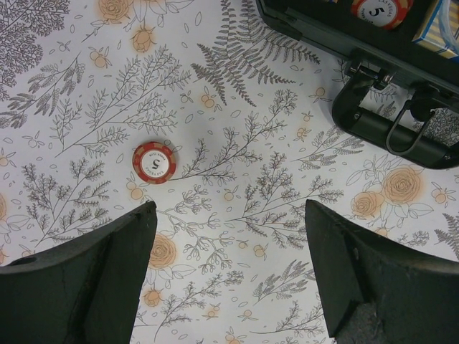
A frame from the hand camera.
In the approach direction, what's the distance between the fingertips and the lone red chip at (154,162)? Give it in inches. 3.9 inches or so.
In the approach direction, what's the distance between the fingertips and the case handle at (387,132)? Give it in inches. 4.3 inches or so.
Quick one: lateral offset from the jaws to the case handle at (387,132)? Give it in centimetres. That's 14.1 centimetres to the right.
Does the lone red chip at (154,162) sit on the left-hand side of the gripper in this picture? Yep.
